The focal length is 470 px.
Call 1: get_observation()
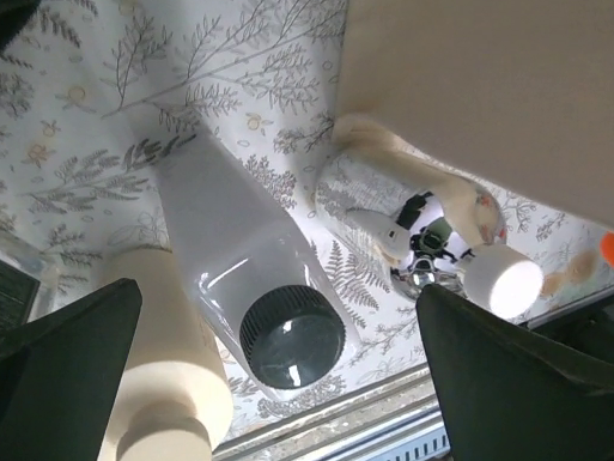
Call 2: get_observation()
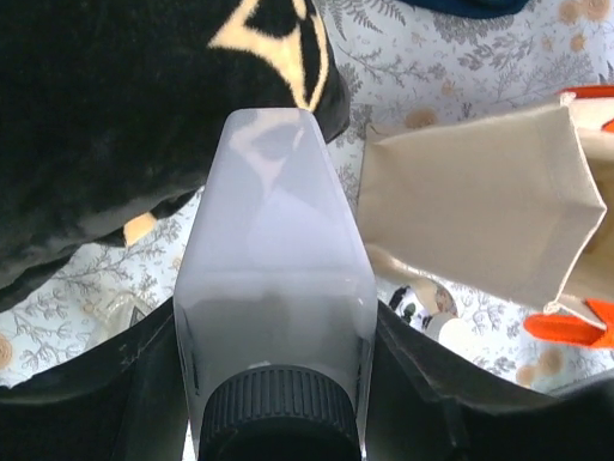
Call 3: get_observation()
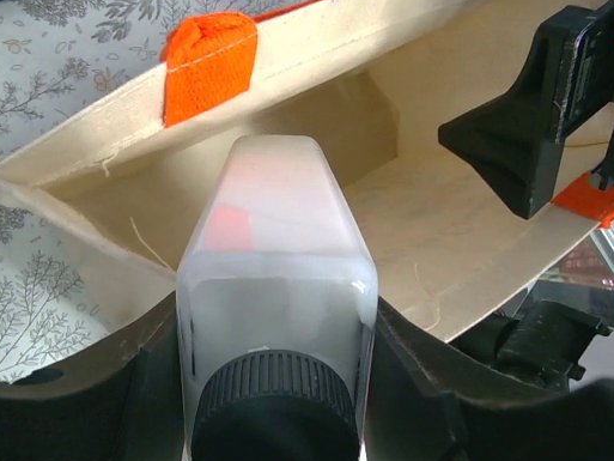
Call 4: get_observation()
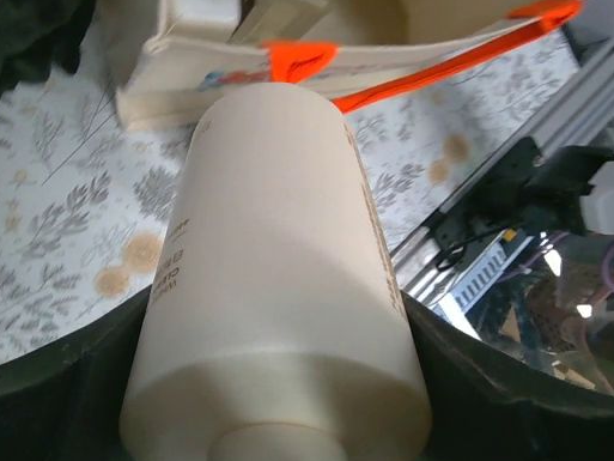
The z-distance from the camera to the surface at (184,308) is nine centimetres.
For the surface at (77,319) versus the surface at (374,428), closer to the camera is the surface at (374,428).
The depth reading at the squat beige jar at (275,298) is nine centimetres.
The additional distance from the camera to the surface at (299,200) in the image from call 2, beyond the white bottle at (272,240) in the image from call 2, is two centimetres.
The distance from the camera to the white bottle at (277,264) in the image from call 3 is ten centimetres.
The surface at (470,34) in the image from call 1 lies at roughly twenty-three centimetres from the camera.
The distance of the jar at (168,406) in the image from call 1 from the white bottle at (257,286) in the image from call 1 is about eight centimetres.
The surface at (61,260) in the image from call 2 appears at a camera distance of thirty-six centimetres.
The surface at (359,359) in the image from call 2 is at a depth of eleven centimetres.
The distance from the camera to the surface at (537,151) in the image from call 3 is twenty centimetres.
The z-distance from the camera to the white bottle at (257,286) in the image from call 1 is sixteen centimetres.
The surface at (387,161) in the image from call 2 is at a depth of forty-nine centimetres.
